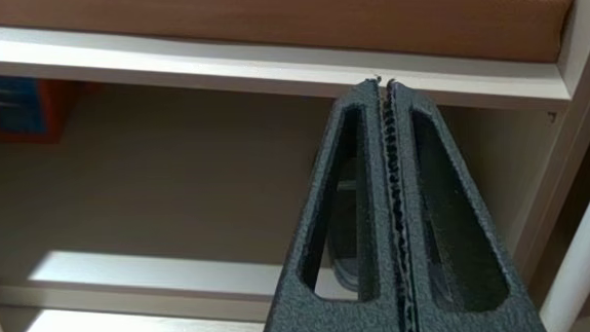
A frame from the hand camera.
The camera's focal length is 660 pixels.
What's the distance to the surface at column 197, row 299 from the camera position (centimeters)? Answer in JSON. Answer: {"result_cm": 90.2}
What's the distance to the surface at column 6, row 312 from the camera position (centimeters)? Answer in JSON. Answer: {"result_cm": 91.8}
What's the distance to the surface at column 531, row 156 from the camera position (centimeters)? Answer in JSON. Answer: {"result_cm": 73.9}
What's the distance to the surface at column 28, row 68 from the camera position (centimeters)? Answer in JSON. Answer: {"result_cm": 65.4}
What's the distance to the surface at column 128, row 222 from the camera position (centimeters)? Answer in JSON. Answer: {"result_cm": 97.0}
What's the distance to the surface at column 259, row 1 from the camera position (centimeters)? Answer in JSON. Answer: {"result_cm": 64.5}
